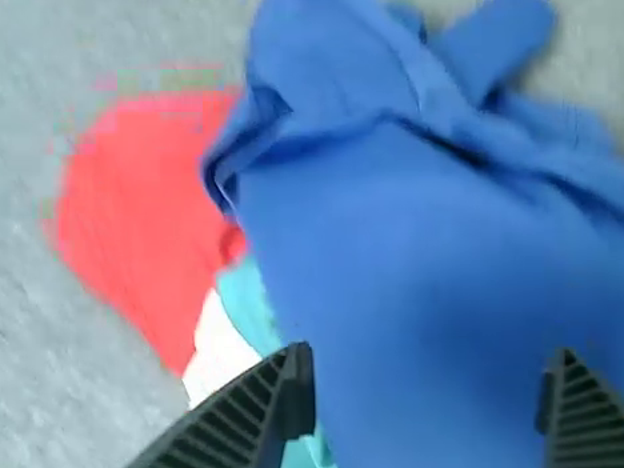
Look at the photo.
Which would the camera see as farther away: point x=167, y=283 or point x=158, y=32? Reply in plain English.
Point x=158, y=32, it's more distant.
Please give distance of point x=10, y=387 from point x=374, y=431. Reply in plain English.
Around 23.1 centimeters, point to point.
Relative to the camera, is point x=374, y=431 nearer than point x=10, y=387? (Y/N)
Y
Point x=90, y=142 — depth? Reply in plain English.
Approximately 31.9 centimeters.
Depth estimate for point x=122, y=34, please. Reply in plain English.
Looks like 36.6 centimeters.
